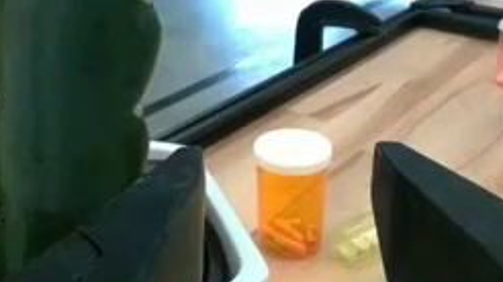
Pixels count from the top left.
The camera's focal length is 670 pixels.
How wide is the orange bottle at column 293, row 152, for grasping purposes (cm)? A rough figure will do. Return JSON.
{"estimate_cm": 4}
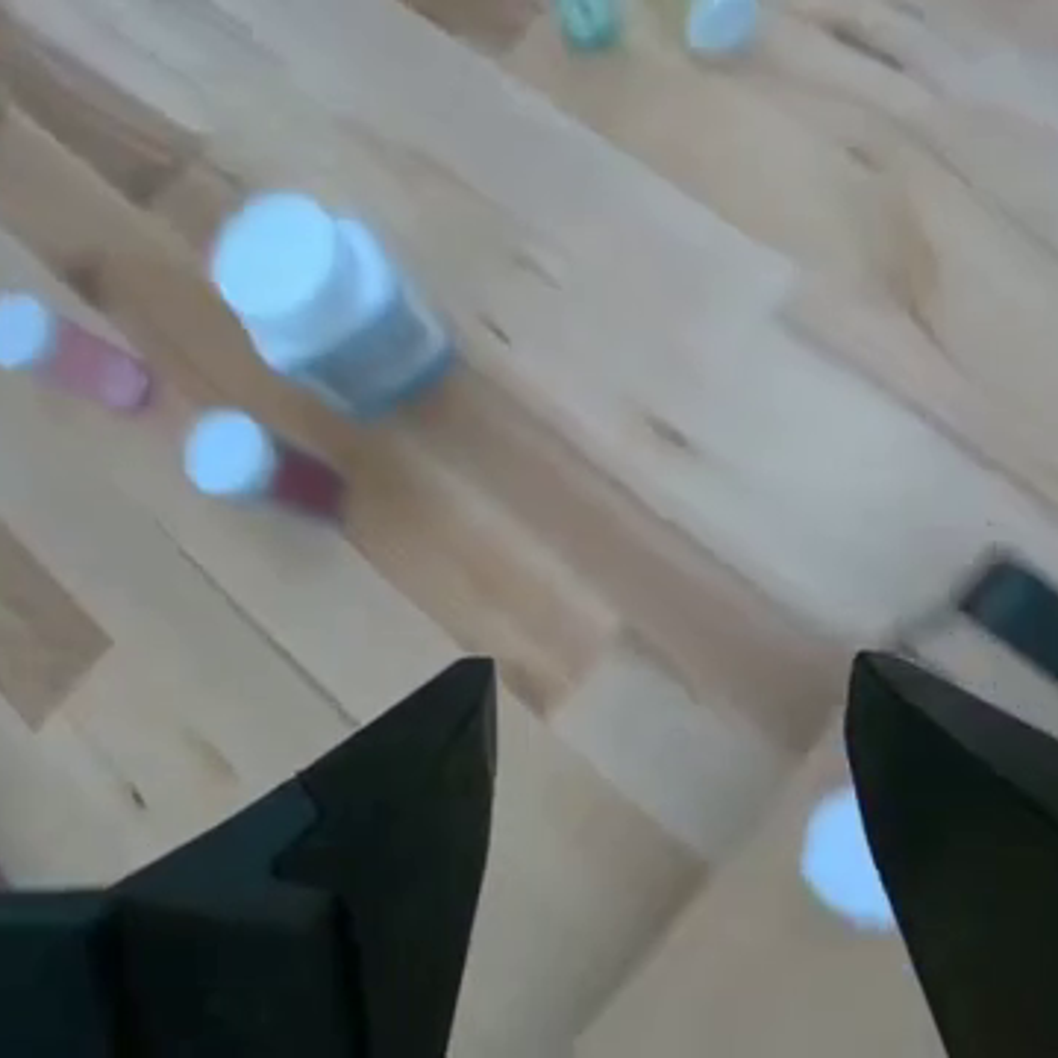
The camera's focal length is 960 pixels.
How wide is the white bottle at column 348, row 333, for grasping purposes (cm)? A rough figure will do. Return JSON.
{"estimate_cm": 5}
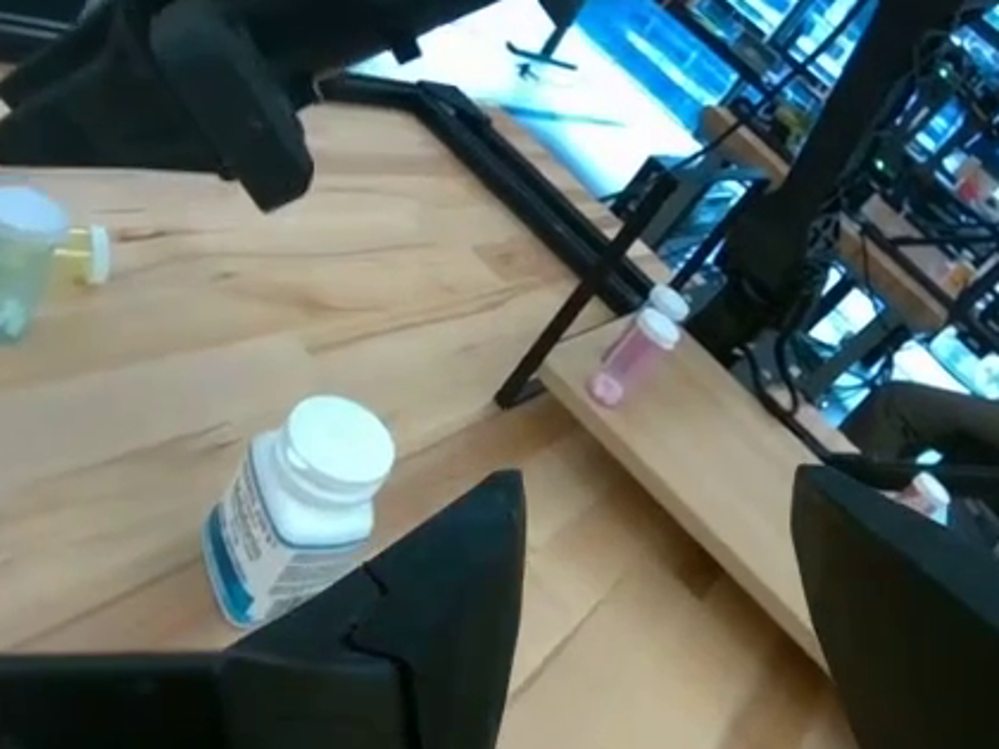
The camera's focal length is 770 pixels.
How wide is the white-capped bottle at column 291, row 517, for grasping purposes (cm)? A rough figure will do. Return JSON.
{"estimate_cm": 5}
